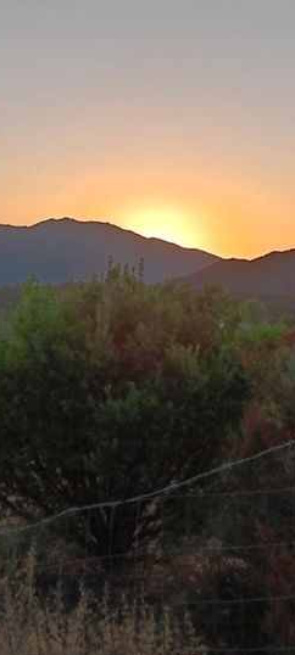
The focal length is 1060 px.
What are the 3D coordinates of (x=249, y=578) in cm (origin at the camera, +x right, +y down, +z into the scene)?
(59, 145, 621)

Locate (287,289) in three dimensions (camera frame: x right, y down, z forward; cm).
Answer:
(598, -164, 4533)

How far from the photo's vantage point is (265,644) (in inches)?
245

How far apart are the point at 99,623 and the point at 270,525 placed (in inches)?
45.4

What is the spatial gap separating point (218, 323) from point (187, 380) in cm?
94

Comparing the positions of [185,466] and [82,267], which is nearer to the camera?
[185,466]

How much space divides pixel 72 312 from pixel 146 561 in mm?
2050

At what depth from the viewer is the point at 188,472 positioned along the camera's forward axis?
8.15 m

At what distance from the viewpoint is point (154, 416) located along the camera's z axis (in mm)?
7695

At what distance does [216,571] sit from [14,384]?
2297 mm

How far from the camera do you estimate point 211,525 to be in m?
6.81

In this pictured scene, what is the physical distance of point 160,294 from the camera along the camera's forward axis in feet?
28.5

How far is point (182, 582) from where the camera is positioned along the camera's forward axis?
6.89 meters

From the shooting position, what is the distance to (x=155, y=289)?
28.9 feet

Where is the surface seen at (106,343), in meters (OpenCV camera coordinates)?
(-0.30, 0.12, 7.93)

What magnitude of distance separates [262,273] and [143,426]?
34274 millimetres

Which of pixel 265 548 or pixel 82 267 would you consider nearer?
pixel 265 548

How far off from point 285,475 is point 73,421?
7.14 ft

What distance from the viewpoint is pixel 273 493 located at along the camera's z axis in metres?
6.18

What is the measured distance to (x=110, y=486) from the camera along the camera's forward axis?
7.94 metres

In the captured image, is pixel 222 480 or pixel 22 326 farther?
pixel 22 326

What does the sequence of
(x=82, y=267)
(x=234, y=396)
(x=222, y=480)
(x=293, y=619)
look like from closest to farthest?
(x=293, y=619) < (x=222, y=480) < (x=234, y=396) < (x=82, y=267)

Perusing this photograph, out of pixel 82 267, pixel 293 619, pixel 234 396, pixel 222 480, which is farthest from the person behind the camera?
pixel 82 267
